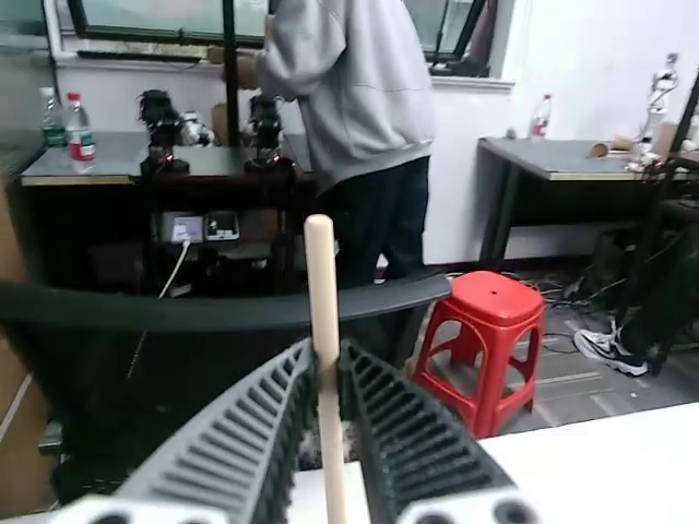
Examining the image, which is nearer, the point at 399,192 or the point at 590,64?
the point at 399,192

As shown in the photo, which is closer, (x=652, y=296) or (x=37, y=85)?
(x=37, y=85)

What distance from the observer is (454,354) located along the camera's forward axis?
1.761m

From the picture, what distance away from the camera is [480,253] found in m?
2.530

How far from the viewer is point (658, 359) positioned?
191.8cm

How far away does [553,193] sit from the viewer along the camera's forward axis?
2.352m

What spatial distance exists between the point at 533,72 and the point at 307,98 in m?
1.451

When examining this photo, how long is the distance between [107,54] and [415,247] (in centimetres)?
131.0

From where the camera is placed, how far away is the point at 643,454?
21.60 inches

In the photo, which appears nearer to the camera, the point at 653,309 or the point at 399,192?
the point at 399,192

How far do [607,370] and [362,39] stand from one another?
1.617 meters

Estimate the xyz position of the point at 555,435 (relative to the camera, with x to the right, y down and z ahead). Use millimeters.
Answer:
(245, 202, 564)

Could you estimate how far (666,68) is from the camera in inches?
90.92

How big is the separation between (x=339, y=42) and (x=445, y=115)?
4.084 feet

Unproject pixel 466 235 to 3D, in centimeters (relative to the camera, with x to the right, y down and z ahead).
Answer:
(65.4, -10.6, 252.7)

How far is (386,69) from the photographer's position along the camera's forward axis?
115.6cm

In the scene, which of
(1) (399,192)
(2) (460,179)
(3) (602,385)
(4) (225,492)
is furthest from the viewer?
(2) (460,179)

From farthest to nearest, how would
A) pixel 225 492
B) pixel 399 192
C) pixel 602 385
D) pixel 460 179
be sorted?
pixel 460 179, pixel 602 385, pixel 399 192, pixel 225 492

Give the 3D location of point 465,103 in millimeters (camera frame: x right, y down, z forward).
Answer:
(567, -682, 2217)

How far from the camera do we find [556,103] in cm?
230.9

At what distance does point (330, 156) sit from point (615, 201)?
5.948 feet

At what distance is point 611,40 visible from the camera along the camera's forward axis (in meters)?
2.232

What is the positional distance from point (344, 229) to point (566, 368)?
1.183 m
